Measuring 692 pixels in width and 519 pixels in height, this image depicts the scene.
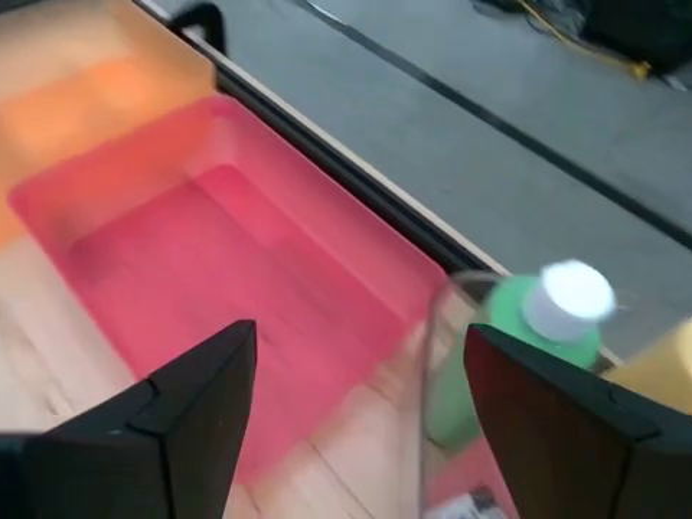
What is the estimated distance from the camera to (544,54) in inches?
93.62

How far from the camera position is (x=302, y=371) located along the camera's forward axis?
1.081ft

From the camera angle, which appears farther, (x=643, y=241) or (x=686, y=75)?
(x=686, y=75)

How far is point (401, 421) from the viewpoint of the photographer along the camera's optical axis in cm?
32.0

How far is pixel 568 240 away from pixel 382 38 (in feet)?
4.386

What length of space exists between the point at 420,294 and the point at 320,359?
0.085 meters

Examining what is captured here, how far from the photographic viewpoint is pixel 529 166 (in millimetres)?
1852

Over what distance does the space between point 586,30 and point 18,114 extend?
2.707 m

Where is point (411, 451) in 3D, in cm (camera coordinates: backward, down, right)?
(-30.9, 12.7, 4.3)

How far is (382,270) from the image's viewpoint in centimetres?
36.0

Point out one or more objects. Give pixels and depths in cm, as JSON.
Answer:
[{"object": "pink tray", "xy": [232, 274], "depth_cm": 36.8}, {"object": "green bottle", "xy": [509, 310], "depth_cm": 20.8}]

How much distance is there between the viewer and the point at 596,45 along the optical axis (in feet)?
7.971

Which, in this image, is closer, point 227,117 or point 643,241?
point 227,117

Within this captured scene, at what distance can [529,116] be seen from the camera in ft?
6.735

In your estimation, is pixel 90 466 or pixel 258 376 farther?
pixel 258 376

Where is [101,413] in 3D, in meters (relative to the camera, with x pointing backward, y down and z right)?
(-0.062, 0.021, -0.034)

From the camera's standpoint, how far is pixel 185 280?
0.359m

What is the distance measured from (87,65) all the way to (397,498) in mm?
518
